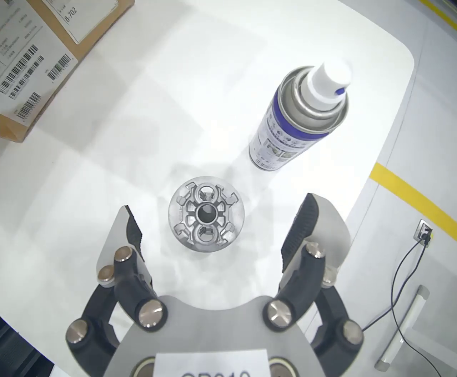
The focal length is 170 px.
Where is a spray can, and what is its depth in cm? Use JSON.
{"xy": [299, 119], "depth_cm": 9.8}
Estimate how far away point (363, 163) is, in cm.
19.5
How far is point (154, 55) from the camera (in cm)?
20.0
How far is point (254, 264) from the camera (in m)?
0.18
